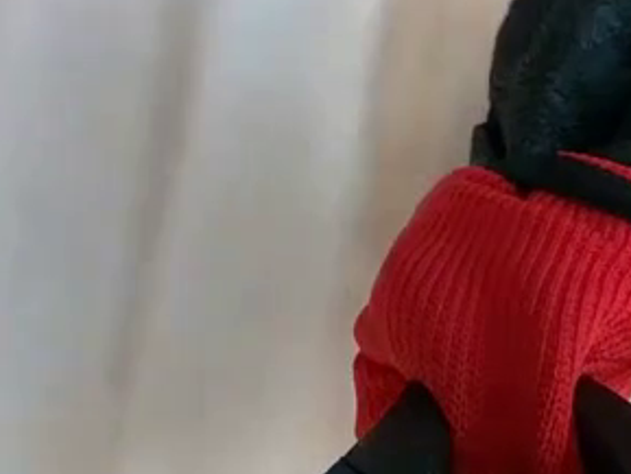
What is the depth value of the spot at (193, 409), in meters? 0.173 m.
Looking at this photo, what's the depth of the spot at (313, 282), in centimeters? 18.4 cm.
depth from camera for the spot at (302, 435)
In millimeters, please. 176 mm.
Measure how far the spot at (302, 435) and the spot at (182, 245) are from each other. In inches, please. 2.2 in.
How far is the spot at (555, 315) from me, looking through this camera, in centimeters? 8.6 cm.
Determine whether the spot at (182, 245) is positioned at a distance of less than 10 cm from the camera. No.
